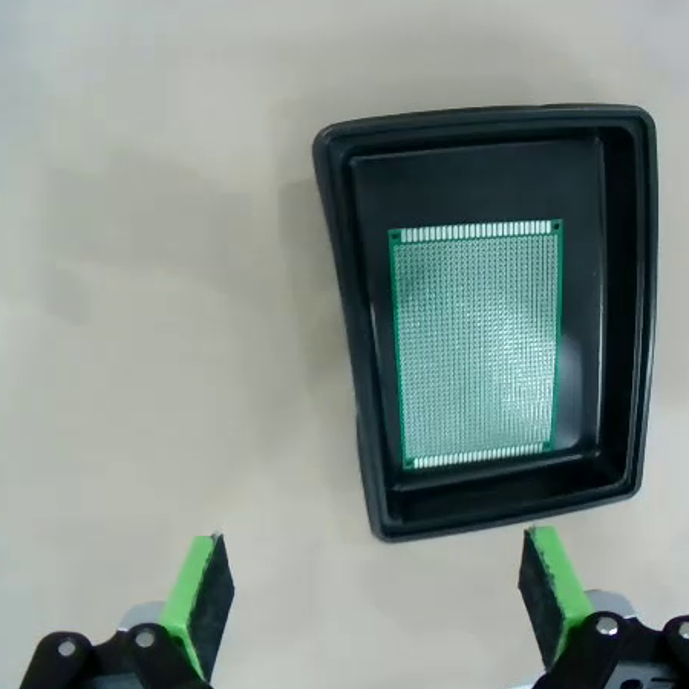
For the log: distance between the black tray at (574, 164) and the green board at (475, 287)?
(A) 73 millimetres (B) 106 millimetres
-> A
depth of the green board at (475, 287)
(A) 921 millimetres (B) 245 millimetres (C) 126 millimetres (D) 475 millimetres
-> B
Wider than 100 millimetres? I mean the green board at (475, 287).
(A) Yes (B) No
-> B
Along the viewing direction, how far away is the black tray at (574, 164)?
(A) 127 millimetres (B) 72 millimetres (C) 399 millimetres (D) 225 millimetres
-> D
